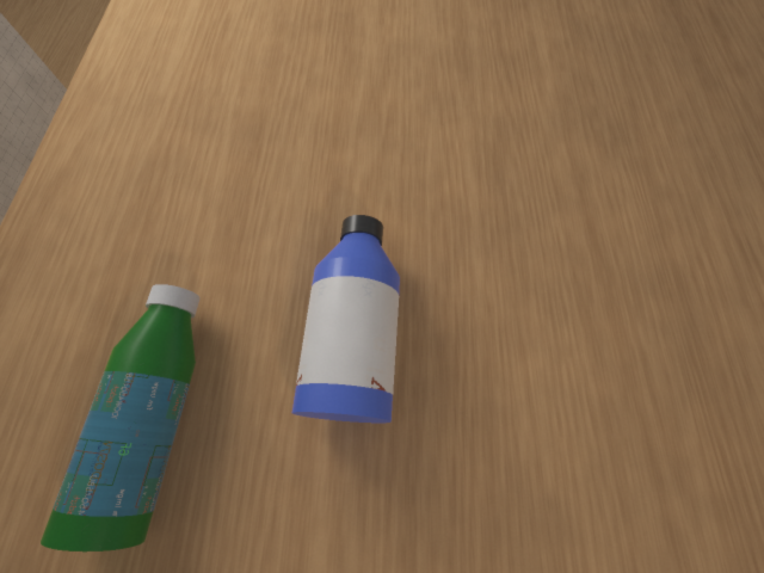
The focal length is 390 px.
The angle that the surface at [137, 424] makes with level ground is 36°.
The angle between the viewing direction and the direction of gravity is 23°.
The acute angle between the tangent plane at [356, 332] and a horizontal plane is 11°.
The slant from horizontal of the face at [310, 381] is 37°.
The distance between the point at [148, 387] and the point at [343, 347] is 114 mm.
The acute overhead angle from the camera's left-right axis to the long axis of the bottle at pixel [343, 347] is 86°.
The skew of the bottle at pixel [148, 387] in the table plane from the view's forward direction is 4°.
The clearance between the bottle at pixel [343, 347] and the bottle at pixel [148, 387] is 71 mm.
